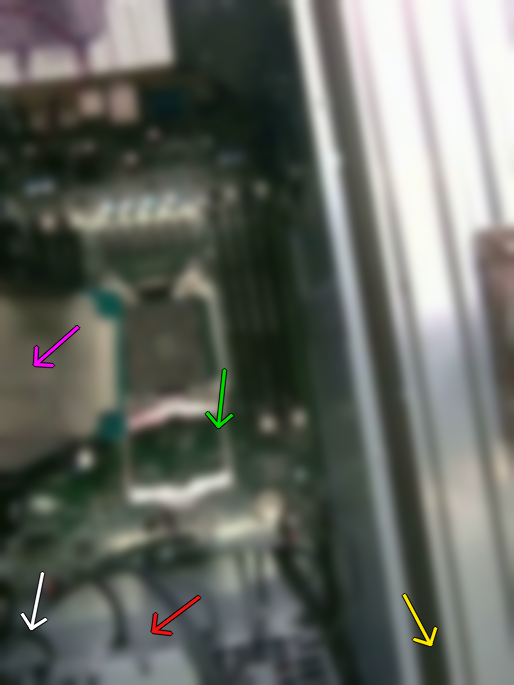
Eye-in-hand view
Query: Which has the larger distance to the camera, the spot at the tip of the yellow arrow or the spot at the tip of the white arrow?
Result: spot at the tip of the white arrow
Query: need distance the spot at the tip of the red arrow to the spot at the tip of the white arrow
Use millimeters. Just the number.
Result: 79
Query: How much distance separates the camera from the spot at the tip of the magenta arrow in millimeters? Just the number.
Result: 154
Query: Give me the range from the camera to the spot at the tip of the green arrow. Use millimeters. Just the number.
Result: 344
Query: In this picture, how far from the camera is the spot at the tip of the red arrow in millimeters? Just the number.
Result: 353
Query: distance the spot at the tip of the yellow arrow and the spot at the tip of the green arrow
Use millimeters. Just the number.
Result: 180
